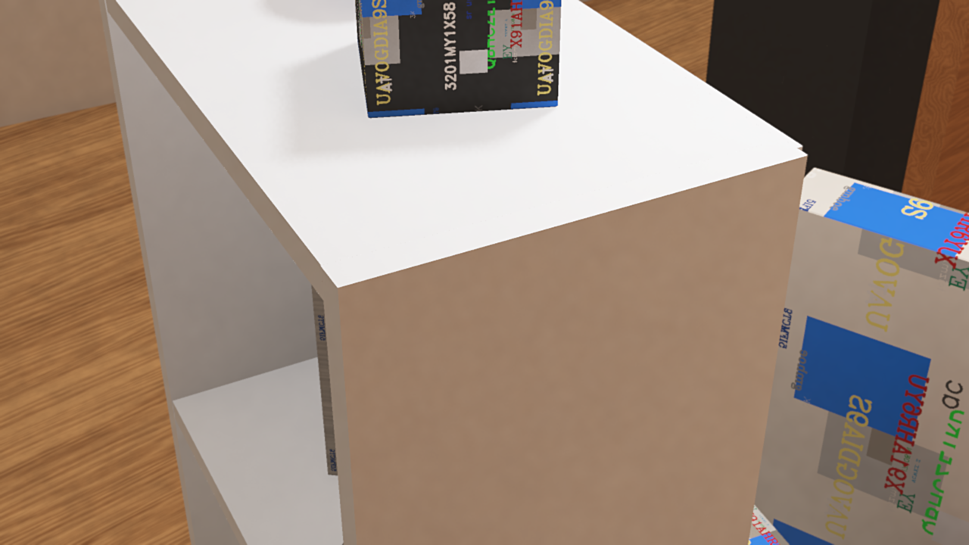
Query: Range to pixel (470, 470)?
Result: ~47.6 centimeters
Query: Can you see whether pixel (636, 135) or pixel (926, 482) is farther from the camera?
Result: pixel (926, 482)
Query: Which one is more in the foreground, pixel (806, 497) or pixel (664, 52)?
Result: pixel (806, 497)
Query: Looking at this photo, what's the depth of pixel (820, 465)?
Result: ~94.0 centimeters
